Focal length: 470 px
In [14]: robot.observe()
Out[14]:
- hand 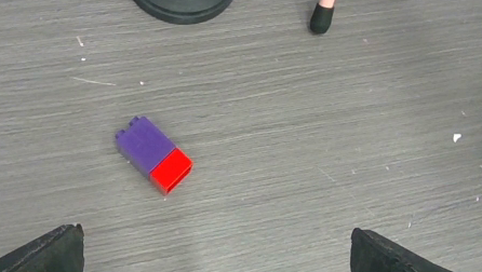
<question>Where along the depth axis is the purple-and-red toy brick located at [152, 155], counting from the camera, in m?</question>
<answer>About 0.375 meters.</answer>
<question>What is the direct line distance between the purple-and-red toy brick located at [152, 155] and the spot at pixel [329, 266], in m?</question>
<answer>About 0.182 meters.</answer>
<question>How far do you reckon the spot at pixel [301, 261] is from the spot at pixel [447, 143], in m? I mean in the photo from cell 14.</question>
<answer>About 0.191 meters.</answer>
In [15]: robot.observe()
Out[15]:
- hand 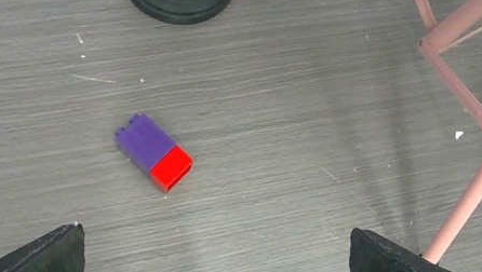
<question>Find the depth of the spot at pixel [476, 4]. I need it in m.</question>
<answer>About 0.370 meters.</answer>
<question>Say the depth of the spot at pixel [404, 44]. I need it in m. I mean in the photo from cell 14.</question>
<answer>About 0.487 meters.</answer>
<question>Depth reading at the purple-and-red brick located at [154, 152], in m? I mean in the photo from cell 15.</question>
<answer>About 0.373 meters.</answer>
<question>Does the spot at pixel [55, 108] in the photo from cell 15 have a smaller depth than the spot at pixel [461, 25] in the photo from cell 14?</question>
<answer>Yes.</answer>
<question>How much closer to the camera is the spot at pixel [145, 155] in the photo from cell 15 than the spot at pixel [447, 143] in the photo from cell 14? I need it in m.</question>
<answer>0.093 meters.</answer>
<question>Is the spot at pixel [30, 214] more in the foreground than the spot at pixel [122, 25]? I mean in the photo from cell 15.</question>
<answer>Yes.</answer>
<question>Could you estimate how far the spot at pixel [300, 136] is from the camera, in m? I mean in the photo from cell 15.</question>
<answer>About 0.434 meters.</answer>
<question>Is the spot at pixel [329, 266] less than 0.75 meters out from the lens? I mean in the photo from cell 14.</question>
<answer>Yes.</answer>
